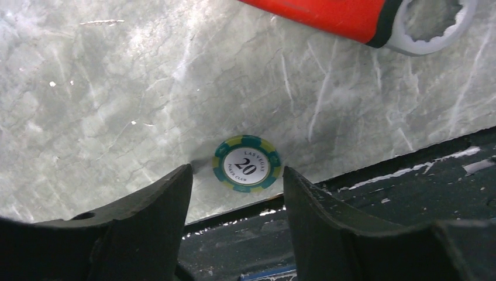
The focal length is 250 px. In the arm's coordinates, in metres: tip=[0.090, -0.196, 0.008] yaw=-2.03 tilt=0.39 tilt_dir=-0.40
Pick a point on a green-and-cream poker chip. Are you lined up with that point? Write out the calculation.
Green-and-cream poker chip: at (247, 160)
Going straight down, the gripper lands at: (237, 168)
Error right in the image ~ 0.006 m
Error up in the image ~ 0.006 m
Image right, in the arm's axes = (cos(yaw), sin(yaw)) = (cos(-2.03), sin(-2.03)) = (-0.443, -0.896)
Image up, in the arm's axes = (-sin(yaw), cos(yaw)) = (0.896, -0.443)
Move = error right * image right + error up * image up = 0.006 * (-0.443, -0.896) + 0.006 * (0.896, -0.443) = (0.003, -0.008) m
Target = tip + move = (0.090, -0.196) + (0.003, -0.008) = (0.093, -0.204) m
Length of the move = sqrt(0.003**2 + (-0.008)**2) = 0.009 m
Lined up (within 0.02 m)? 0.009 < 0.02, so yes
